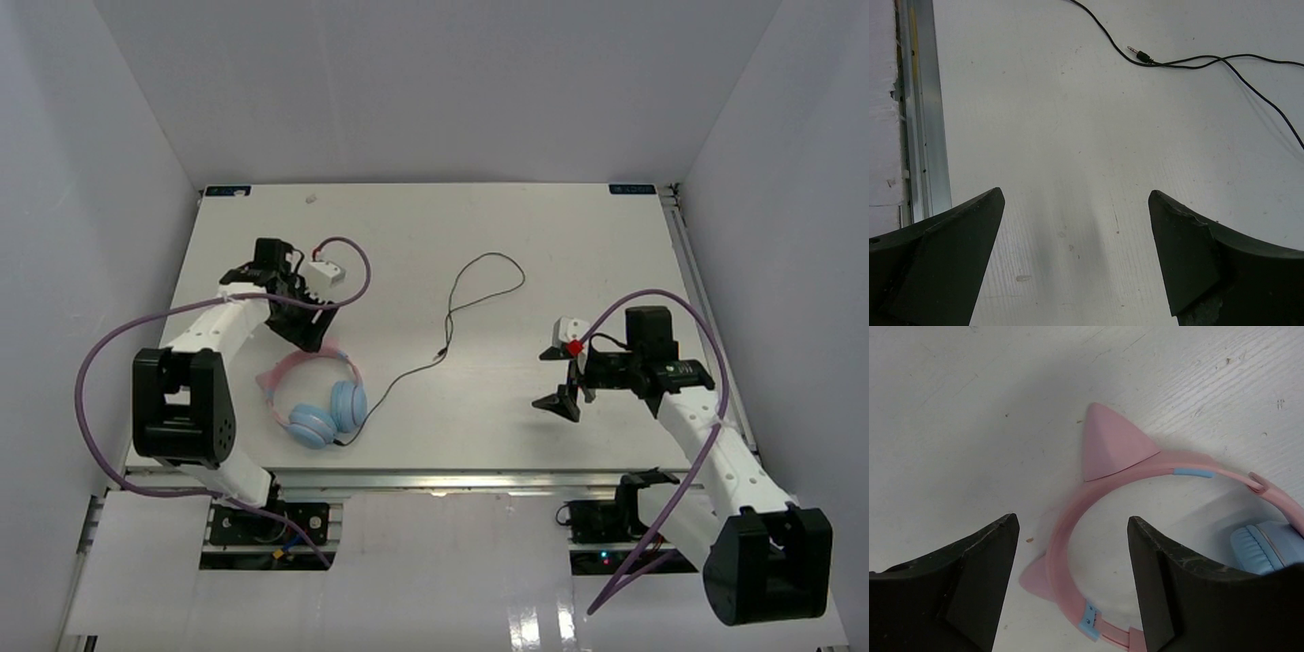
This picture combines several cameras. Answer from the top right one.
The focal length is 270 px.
<question>With respect to the gripper, is the metal rail at (921, 101) located on the left or on the right?</question>
<answer>left</answer>
<question>Along the direction of approach, how far does the metal rail at (921, 101) lie ahead of the tips in cm?</question>
<answer>15</answer>
